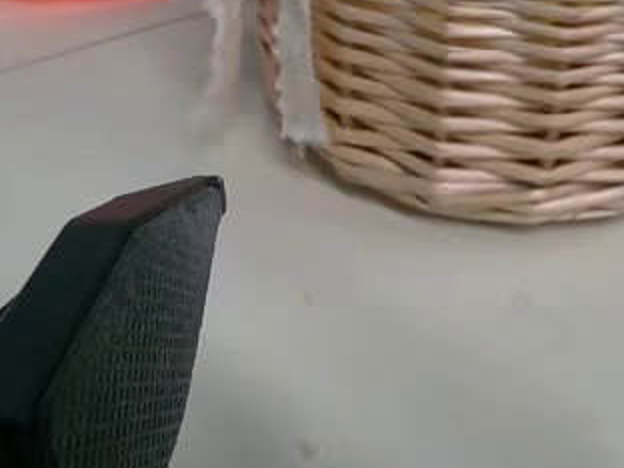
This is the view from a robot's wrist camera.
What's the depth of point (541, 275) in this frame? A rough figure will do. Roughly 0.25 meters
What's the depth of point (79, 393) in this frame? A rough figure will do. Roughly 0.07 meters
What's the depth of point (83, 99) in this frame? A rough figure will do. Roughly 0.32 meters
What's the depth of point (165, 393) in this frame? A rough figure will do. Roughly 0.09 meters
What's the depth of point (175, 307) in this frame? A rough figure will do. Roughly 0.09 meters
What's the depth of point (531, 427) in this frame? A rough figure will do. Roughly 0.20 meters
